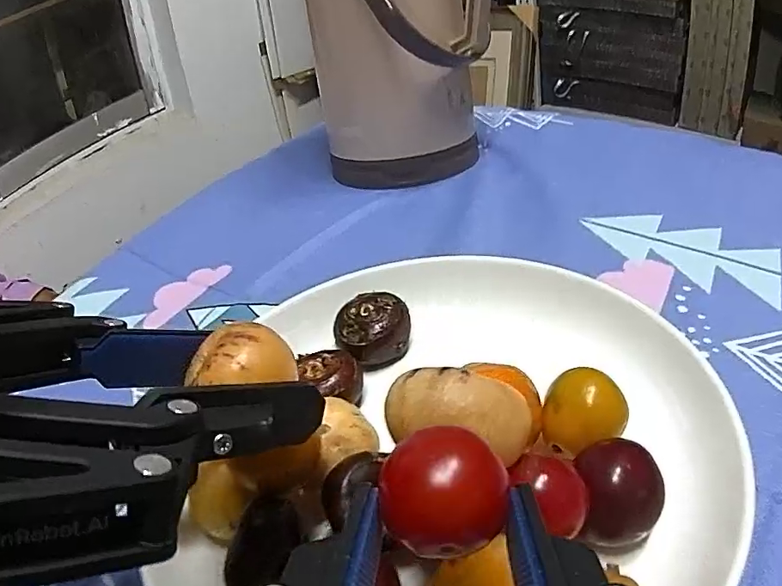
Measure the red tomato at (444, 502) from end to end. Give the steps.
True span ≈ 3.0 cm
Edges: (444, 425), (444, 558)
Apparent span = 558 − 425 = 133 px
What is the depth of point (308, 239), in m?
0.420
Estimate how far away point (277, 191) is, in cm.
51.0
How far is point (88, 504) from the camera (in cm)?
6.7
